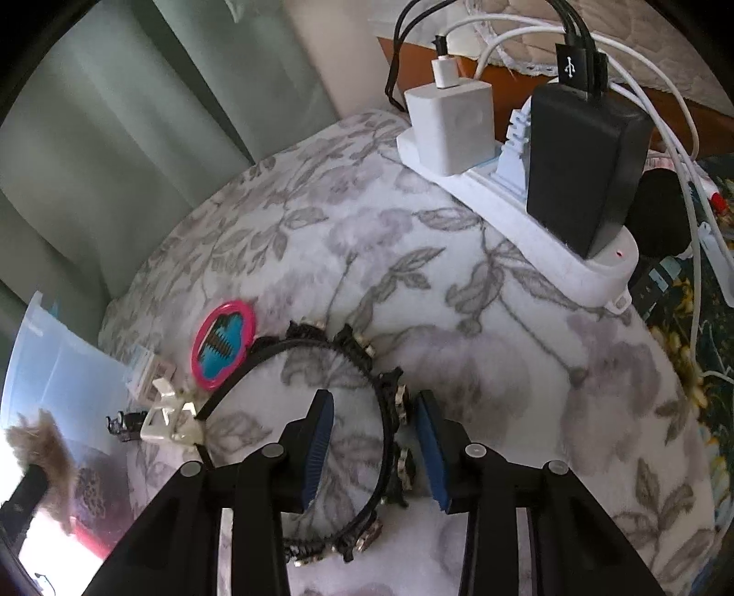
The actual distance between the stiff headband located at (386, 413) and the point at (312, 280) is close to 10.4 cm.
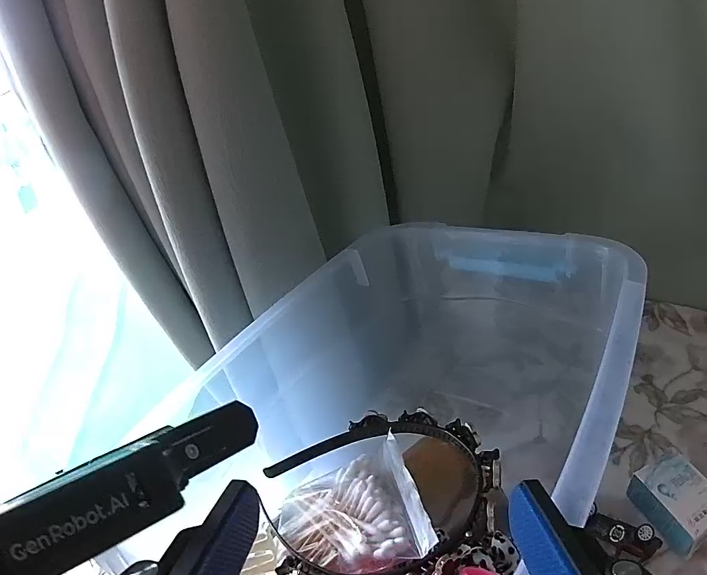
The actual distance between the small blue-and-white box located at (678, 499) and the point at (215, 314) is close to 35.9 cm.
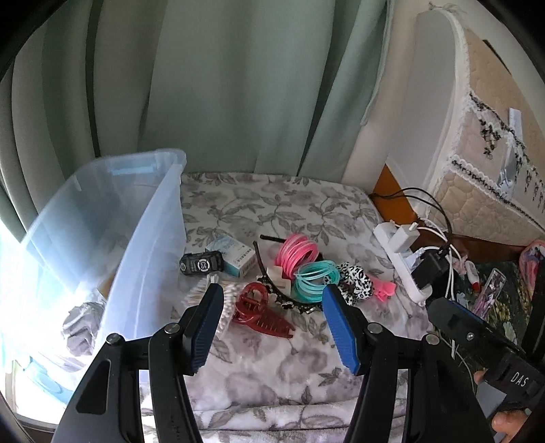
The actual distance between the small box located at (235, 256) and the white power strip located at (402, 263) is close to 30.5 cm.
